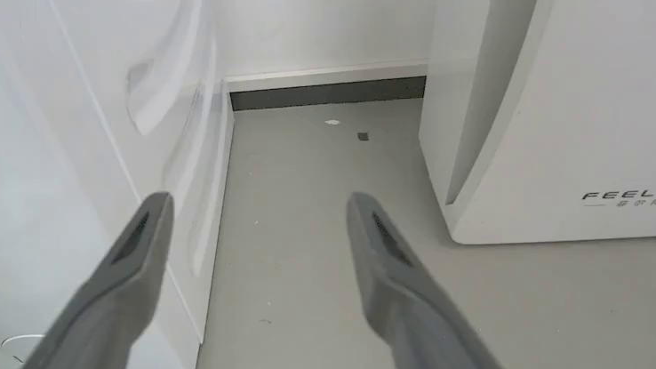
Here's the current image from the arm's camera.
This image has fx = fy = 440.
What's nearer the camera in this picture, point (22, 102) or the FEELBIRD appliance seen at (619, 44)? Between point (22, 102) and the FEELBIRD appliance seen at (619, 44), the lens is nearest to point (22, 102).
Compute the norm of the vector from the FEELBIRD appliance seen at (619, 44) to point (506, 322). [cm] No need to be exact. The Euclidean distance from the FEELBIRD appliance seen at (619, 44) to point (506, 322) measures 30 centimetres.
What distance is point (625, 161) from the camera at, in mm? Point (625, 161) has a depth from the camera of 471 millimetres.
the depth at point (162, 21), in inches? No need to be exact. The distance between the lens and point (162, 21) is 15 inches.
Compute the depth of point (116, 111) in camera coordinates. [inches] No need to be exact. The z-distance from the camera to point (116, 111) is 11 inches.
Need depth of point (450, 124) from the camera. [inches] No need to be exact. Along the camera's viewing axis, point (450, 124) is 21 inches out.
